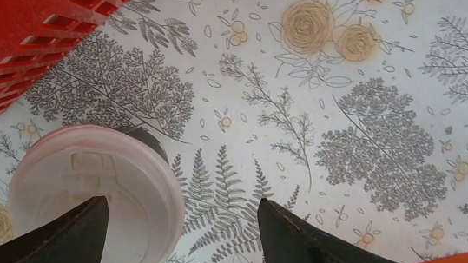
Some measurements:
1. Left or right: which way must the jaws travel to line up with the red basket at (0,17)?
Left.
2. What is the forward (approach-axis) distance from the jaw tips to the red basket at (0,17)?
Approx. 1.6 inches.
